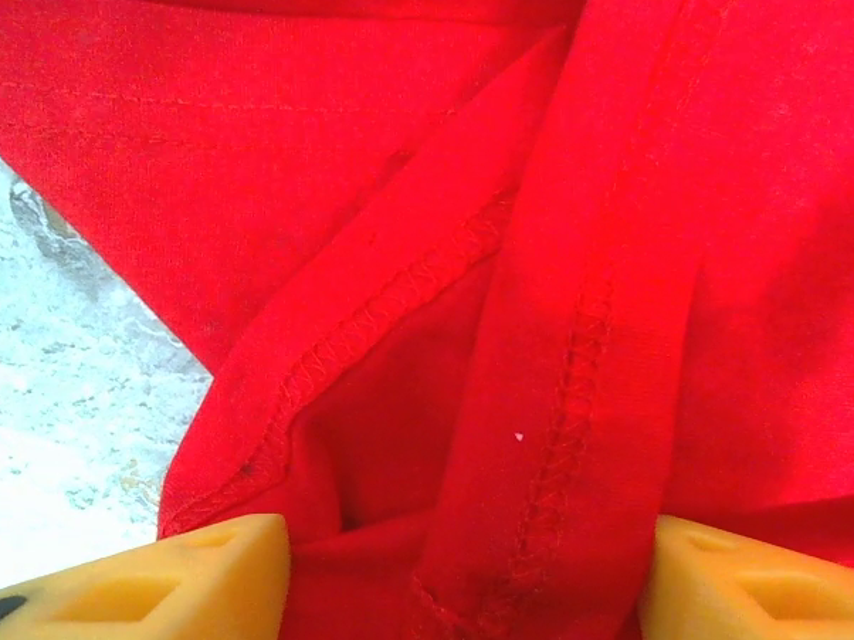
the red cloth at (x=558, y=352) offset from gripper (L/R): right 1.4 centimetres
